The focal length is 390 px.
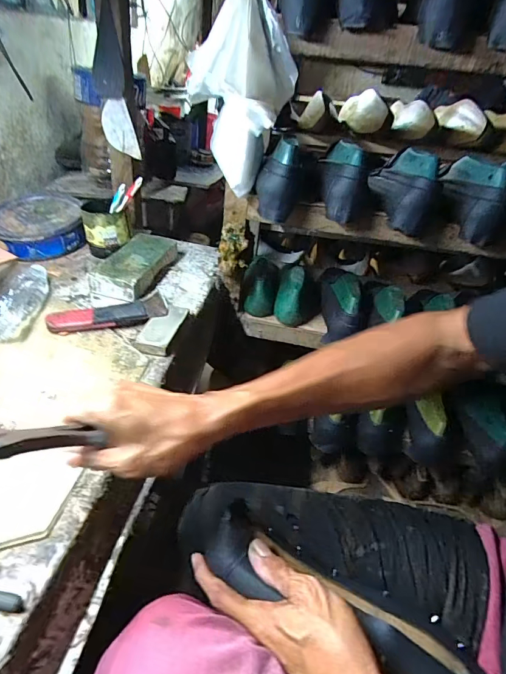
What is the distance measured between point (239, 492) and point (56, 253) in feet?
1.863

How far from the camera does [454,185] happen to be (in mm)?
614

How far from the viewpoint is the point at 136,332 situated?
58.4 centimetres

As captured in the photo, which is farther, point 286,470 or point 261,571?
point 286,470

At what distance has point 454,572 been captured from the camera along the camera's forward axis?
40.8cm

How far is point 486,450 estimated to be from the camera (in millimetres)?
867

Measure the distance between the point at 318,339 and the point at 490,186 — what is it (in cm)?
38.5

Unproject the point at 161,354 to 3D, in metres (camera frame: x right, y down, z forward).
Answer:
(-0.132, 0.024, 0.548)

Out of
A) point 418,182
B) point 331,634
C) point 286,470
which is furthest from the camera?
point 286,470

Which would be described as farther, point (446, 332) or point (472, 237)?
point (472, 237)

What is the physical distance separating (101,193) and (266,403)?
874mm

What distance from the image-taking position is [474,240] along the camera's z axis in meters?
0.600

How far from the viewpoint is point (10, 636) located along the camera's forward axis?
296mm

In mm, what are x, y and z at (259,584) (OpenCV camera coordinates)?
(5, 225, 365)

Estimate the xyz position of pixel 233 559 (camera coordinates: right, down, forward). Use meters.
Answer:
(-0.019, 0.210, 0.377)

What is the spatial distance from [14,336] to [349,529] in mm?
509

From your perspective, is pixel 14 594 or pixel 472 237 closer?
pixel 14 594

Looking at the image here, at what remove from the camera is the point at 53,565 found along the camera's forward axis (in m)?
0.335

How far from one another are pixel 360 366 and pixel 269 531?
0.674 ft

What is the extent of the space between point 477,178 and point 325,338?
37.2 centimetres

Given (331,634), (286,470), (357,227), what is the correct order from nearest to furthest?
(331,634) < (357,227) < (286,470)

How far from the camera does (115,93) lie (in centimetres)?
70.5

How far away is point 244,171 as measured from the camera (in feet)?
2.014
